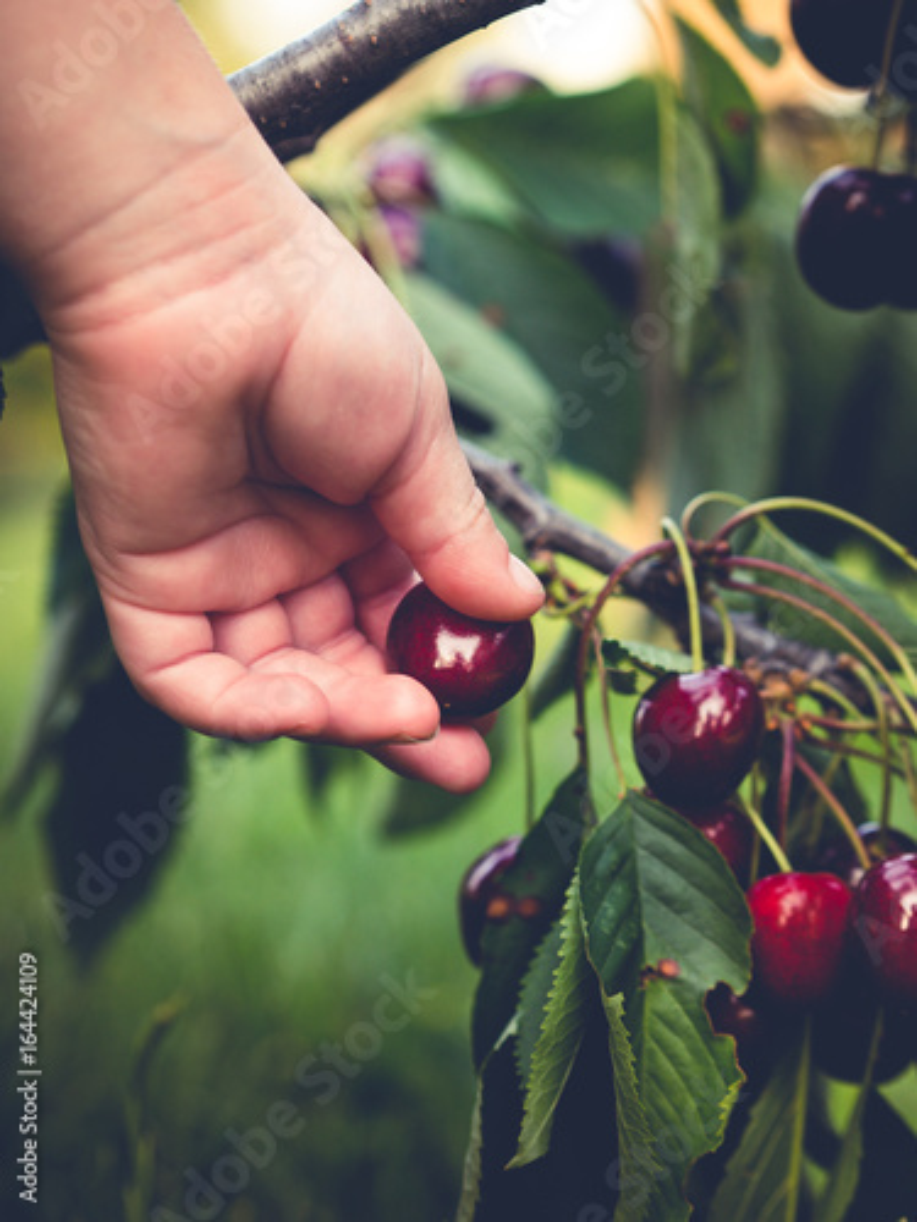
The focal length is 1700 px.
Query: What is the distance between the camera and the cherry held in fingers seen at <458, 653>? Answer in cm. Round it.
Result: 26cm.
